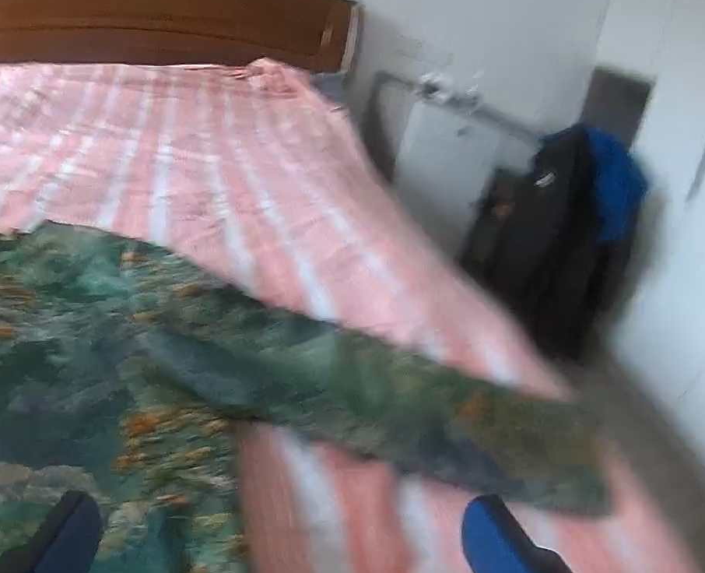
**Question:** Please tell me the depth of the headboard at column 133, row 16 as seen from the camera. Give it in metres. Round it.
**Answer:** ~1.37 metres

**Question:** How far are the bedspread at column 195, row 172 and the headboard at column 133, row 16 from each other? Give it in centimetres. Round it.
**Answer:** ~99 centimetres

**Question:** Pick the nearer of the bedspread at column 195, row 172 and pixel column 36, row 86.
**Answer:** the bedspread at column 195, row 172

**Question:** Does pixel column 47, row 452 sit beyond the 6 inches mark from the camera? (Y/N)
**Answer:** Y

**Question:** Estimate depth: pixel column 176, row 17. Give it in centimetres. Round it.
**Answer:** ~143 centimetres

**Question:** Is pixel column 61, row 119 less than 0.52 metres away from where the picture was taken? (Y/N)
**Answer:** N

